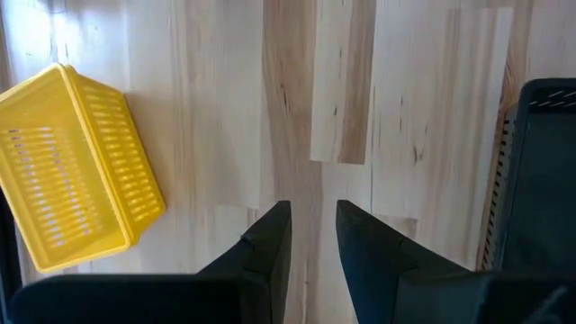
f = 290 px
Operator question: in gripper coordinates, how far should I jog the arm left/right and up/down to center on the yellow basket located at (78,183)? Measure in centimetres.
left by 23.1 cm, then down by 6.5 cm
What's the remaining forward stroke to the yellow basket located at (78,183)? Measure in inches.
approximately 7.0 in
